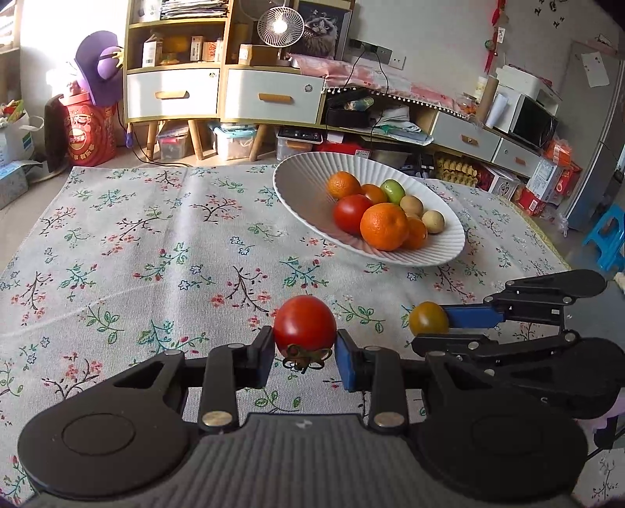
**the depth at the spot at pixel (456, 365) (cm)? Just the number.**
8.5

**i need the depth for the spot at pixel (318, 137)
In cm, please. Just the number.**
109.0

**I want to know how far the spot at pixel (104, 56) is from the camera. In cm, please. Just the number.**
66.4

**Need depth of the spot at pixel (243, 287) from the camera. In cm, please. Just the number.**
22.2

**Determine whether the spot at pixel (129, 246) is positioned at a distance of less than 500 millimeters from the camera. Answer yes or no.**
yes

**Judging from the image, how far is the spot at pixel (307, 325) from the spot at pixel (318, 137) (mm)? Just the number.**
1102

